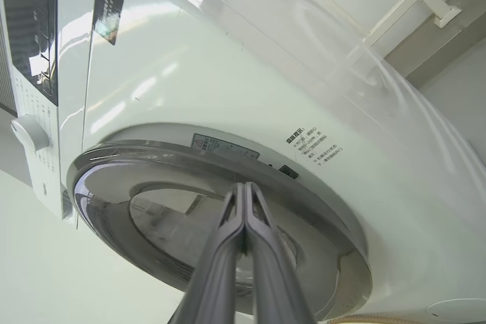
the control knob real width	3.6 cm
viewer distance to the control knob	30.6 cm
